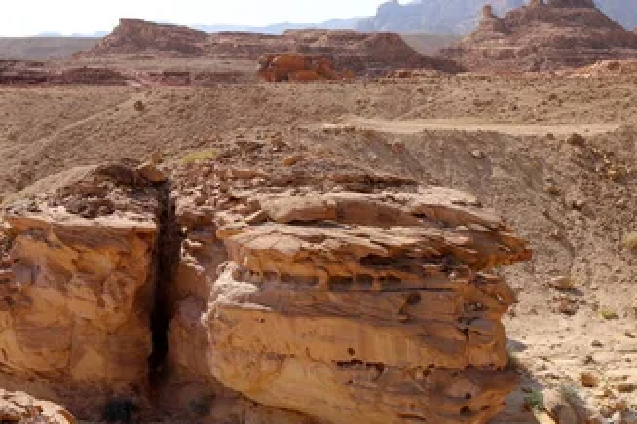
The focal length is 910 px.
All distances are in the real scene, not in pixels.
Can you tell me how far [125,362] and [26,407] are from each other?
14.3ft

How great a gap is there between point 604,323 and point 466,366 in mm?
8668

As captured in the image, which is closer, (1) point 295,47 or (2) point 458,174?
(2) point 458,174

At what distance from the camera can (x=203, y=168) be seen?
13273mm

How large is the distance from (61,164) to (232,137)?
7.66m

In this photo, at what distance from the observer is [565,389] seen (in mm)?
11662

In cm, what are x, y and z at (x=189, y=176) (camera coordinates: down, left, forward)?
(-51, 182, 1316)

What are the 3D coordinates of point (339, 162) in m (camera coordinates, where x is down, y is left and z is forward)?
(-0.71, -0.31, 13.07)

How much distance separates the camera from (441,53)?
63.2m

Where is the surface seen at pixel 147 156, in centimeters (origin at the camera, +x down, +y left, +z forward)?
(-159, 492, 2674)

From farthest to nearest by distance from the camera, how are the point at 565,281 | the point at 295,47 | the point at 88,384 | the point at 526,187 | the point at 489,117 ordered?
the point at 295,47 > the point at 489,117 > the point at 526,187 > the point at 565,281 > the point at 88,384

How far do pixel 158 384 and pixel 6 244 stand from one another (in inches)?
106

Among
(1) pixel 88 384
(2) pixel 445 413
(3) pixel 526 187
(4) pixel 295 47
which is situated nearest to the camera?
(2) pixel 445 413

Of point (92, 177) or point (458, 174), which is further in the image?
point (458, 174)

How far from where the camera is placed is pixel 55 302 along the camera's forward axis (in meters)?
11.4

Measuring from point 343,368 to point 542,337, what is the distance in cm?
783

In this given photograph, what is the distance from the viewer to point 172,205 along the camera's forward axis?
1263cm

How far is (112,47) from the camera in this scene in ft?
210

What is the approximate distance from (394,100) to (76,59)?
36075mm

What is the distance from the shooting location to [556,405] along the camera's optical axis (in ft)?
36.5

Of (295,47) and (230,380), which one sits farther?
(295,47)

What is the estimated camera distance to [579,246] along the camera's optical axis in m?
20.0

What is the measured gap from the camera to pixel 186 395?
11.5 metres
